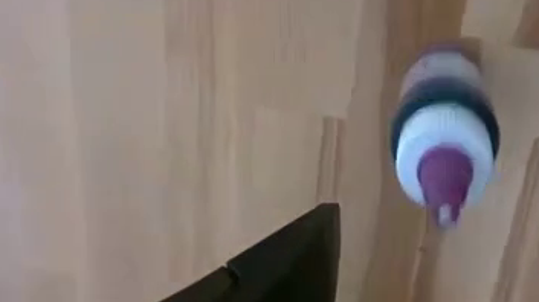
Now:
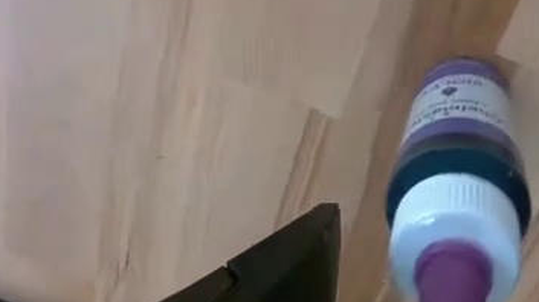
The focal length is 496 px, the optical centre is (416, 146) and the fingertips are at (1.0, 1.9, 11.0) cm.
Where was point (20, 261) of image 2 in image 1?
out of view
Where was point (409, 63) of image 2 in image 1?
[394, 61]
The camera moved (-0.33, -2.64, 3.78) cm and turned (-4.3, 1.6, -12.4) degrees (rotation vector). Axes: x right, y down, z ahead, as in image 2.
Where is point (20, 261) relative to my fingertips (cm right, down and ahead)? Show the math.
In image 1: out of view, so can't triangulate
Estimated depth ~ 24.6 cm
Right of the camera ~ -19.9 cm
Down from the camera ~ 5.8 cm
From the fingertips = (right, down, depth) - fingertips = (-19.9, 5.8, 24.6) - (1.0, 1.9, 11.0) = (-20.9, 3.9, 13.6) cm
Would closing now pinch that exact spot? no
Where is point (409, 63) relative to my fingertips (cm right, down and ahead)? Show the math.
In image 1: (394, 61)
Lens distortion: small
With the camera's turn undone = (394, 61) rotated by (4.3, -1.6, 12.4) degrees = (403, 18)
Parallax in y = 18 - 63 = -45 px
Pixels from centre = 18 - 146 = -128 px
Depth = (focal length * move down - pixels from centre * move ahead) / parallax = (496 * (-2.64) - (-128) * 3.78) / (-45) = (-1309.44 - (-483.84)) / (-45) = -825.6 / (-45) = 18.3 cm
Right of the camera = (x - centre x) * depth / focal length = (409 - 416) * 18.3 / 496 = -0.3 cm
Down from the camera = (y - centre y) * depth / focal length = (63 - 146) * 18.3 / 496 = -3.1 cm
From the fingertips = (right, down, depth) - fingertips = (-0.3, -3.1, 18.3) - (1.0, 1.9, 11.0) = (-1.3, -5.0, 7.3) cm
Would closing now pinch that exact spot? no
